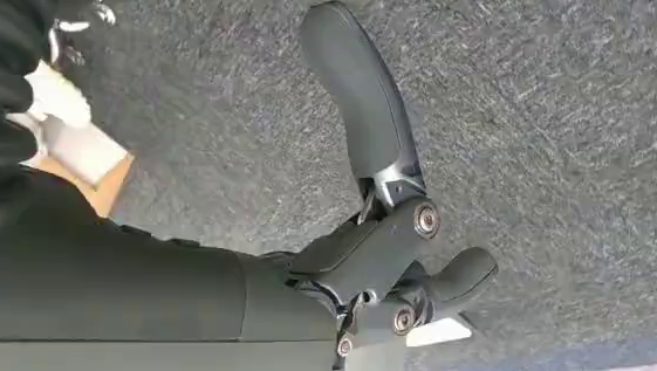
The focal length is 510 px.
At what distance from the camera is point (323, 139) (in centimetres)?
110.1

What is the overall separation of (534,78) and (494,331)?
73.5 centimetres

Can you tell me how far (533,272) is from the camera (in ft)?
3.230

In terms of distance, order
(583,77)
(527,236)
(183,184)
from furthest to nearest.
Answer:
(183,184), (527,236), (583,77)

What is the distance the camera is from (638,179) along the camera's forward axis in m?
0.738

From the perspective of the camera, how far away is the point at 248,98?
1089 millimetres

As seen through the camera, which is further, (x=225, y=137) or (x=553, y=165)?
(x=225, y=137)

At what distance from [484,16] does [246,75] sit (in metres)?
0.544

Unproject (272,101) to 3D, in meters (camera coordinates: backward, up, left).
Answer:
(-1.068, 0.173, 0.112)

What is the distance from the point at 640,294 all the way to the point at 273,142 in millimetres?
831

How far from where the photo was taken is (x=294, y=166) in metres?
1.197

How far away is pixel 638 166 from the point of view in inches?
28.40

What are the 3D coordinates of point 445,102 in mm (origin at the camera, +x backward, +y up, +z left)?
(-763, 128, -180)

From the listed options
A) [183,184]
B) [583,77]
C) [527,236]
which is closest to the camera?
[583,77]

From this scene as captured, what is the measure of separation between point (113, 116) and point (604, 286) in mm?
1186

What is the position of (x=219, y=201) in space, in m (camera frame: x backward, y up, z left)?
(-1.411, -0.044, 0.286)

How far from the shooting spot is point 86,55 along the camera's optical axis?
3.855 feet

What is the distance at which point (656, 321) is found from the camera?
97.0 centimetres

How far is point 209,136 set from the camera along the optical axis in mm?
1225

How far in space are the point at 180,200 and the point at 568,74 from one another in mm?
1111

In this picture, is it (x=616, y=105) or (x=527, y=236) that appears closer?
(x=616, y=105)

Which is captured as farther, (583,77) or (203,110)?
(203,110)

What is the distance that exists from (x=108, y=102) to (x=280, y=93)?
482 millimetres
